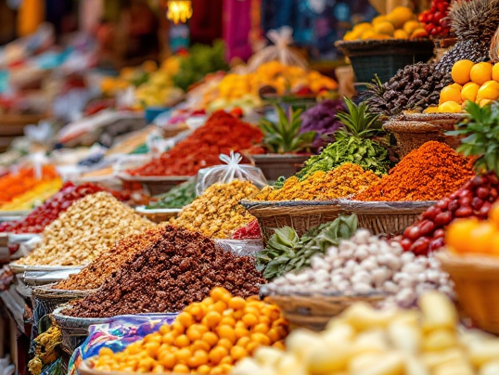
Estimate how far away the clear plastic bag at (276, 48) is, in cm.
676.2
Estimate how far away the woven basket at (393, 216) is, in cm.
332.0
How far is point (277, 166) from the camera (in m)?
4.949
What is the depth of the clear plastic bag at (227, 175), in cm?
454.7
